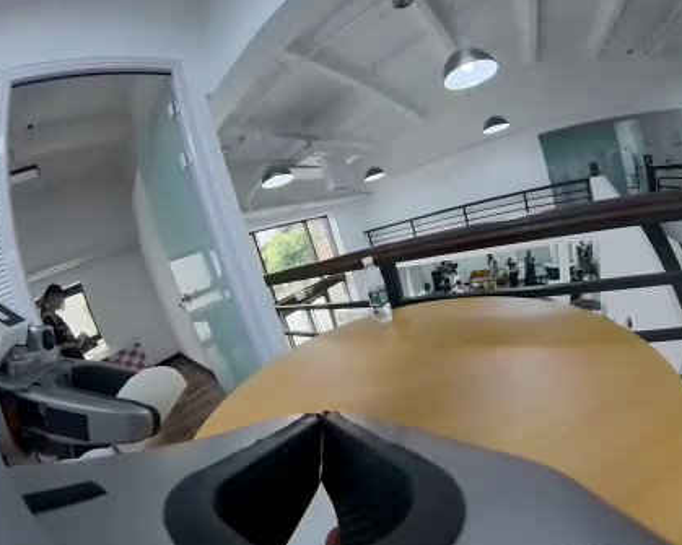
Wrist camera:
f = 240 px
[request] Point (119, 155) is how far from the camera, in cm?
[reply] 244.1 centimeters.
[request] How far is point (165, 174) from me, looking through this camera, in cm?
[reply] 142.2 centimeters.
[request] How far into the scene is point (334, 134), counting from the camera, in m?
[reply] 5.239 meters.
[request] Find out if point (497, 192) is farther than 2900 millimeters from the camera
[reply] Yes.
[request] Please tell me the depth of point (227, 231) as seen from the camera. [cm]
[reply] 124.8 centimeters.
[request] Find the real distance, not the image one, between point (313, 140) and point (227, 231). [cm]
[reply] 460.4 centimeters.
